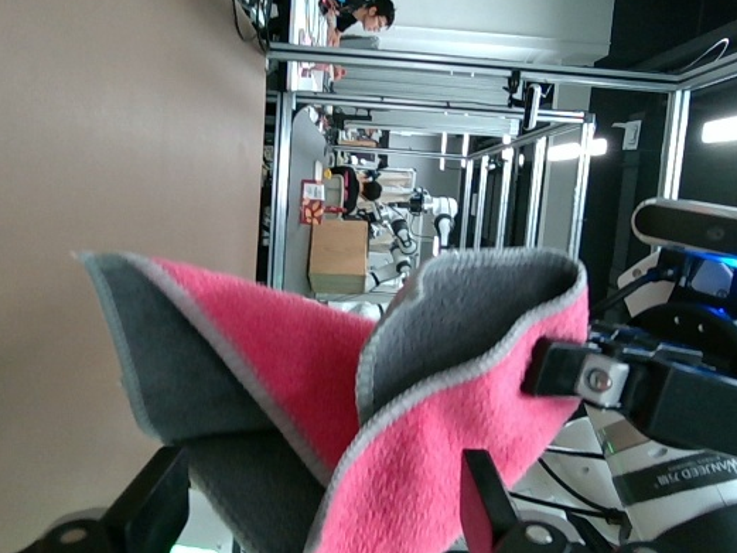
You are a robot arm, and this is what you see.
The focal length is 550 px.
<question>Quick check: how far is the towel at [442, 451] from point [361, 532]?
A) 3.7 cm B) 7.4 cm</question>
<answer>A</answer>
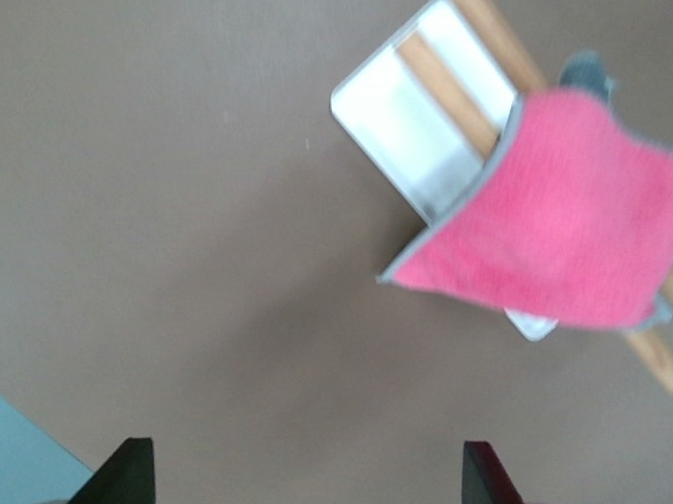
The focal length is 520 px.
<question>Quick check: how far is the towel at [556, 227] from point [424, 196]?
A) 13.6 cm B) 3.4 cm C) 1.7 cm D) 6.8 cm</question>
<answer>A</answer>
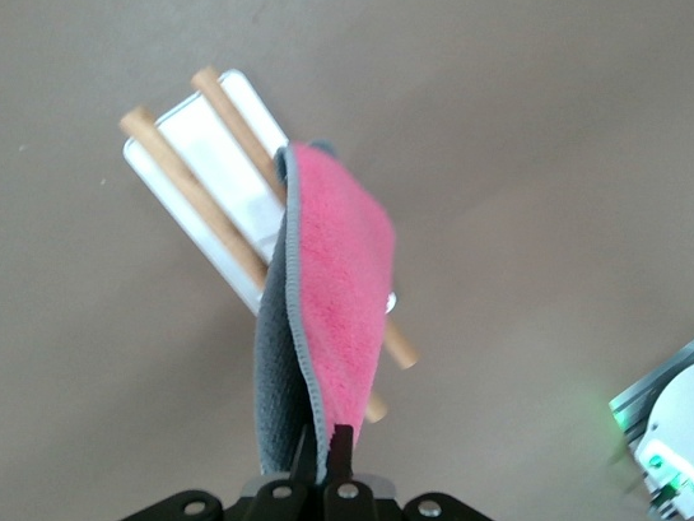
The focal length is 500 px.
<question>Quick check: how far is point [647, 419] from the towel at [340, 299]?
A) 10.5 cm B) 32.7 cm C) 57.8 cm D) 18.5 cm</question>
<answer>C</answer>
